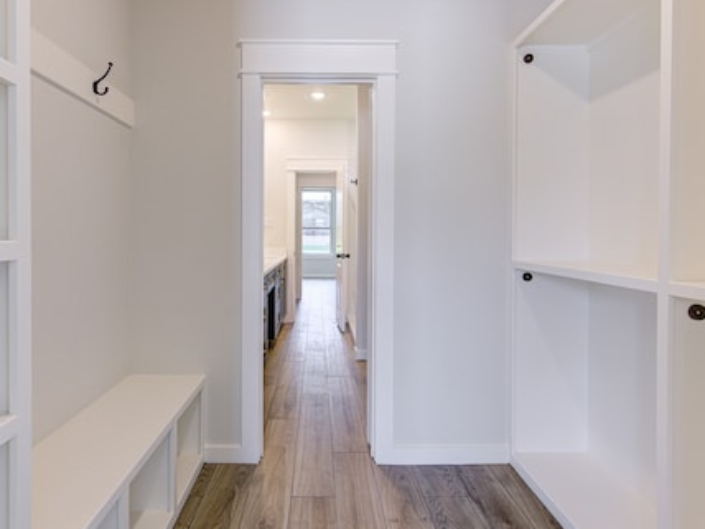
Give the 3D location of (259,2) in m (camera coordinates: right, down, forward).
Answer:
(-0.45, -1.26, 2.08)

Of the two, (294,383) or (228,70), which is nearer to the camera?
(228,70)

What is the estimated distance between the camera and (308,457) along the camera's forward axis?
7.61 feet

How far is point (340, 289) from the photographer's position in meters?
5.67

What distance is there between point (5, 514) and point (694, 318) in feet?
5.14

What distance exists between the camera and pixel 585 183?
2.22 m

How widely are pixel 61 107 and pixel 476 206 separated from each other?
1809 mm

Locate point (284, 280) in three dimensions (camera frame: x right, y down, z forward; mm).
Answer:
(-868, 188, 5630)

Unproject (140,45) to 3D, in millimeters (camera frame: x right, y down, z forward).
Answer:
(-1019, -1053, 2048)

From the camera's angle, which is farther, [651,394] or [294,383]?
[294,383]

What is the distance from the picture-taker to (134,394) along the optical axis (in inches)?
75.9

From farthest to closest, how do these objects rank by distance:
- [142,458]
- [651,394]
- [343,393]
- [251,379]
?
[343,393], [251,379], [651,394], [142,458]

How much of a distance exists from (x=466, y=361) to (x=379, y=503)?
0.76 meters

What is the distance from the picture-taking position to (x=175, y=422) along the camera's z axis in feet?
5.78

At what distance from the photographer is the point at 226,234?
2.17m

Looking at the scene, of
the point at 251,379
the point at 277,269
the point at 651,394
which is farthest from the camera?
the point at 277,269

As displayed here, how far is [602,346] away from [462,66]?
4.74 feet

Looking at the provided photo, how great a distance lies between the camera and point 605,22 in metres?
1.87

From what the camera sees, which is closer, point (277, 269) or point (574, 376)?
point (574, 376)

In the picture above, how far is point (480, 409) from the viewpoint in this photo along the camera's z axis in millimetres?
2347

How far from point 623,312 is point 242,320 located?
1669mm

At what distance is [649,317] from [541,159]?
81 centimetres

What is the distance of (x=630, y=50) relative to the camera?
1881mm
